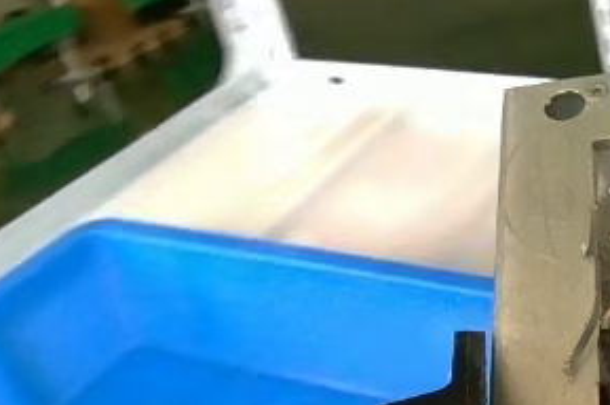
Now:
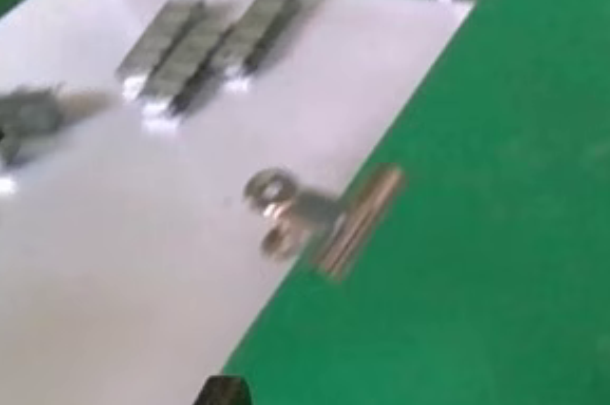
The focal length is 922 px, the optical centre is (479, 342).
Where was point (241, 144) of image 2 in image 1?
out of view
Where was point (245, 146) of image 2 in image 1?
out of view
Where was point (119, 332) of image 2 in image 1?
out of view
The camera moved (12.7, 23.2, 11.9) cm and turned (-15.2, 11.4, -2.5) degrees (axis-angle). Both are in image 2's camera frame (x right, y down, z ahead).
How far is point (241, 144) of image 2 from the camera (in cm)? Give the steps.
In image 1: out of view, so can't triangulate
Estimated depth ≈ 64.4 cm
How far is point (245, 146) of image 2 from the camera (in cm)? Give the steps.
In image 1: out of view, so can't triangulate
Estimated depth ≈ 64.1 cm
